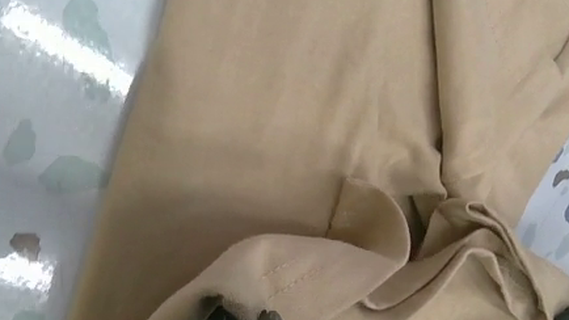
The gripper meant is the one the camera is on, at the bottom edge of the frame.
Does the TCP fall short of the tan cloth at [363, 88] after 0.2 m along its heading? (Y/N)

N

Find the left/right offset of the tan cloth at [363, 88] relative to the tips of the gripper.

right: 0.046 m

